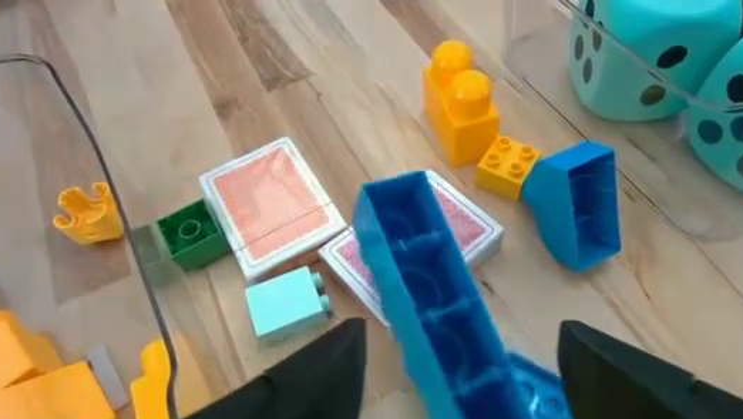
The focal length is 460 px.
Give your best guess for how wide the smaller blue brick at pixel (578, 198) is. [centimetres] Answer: My estimate is 5.3 centimetres.
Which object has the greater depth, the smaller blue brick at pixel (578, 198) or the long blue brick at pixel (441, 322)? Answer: the smaller blue brick
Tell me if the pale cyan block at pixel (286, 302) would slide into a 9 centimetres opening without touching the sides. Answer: yes
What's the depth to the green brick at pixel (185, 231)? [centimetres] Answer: I'd say 28.7 centimetres.
